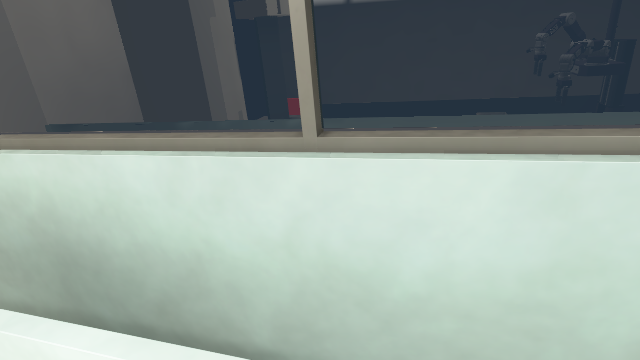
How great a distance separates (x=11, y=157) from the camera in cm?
136.6

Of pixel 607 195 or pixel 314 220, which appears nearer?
pixel 607 195

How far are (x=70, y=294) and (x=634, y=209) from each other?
2.06 metres

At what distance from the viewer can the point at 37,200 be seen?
1.42 meters

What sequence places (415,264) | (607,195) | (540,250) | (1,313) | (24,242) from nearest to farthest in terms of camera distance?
(1,313)
(607,195)
(540,250)
(415,264)
(24,242)

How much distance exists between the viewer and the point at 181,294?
1.38 m

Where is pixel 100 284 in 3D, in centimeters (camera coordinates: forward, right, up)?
(151.3, -93.6, -44.6)

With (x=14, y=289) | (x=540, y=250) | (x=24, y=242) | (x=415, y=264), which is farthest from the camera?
(x=14, y=289)

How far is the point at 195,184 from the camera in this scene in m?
1.15

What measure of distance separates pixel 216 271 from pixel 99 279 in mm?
609

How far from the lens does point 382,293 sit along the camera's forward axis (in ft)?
3.62

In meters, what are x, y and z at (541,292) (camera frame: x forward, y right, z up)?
(0.951, 0.594, -0.301)

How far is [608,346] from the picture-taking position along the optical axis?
95.4cm

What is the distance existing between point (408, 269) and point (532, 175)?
41.8 cm

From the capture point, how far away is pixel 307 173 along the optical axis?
3.342 feet

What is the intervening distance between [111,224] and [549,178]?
56.56 inches

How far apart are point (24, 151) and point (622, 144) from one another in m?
1.92

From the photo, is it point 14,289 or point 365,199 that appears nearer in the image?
point 365,199

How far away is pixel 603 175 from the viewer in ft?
2.63

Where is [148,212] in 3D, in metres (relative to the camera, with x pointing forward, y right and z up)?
(1.265, -0.611, -0.116)

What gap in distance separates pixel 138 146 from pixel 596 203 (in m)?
1.34

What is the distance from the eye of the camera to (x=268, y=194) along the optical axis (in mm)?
1086

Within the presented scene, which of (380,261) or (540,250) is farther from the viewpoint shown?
(380,261)
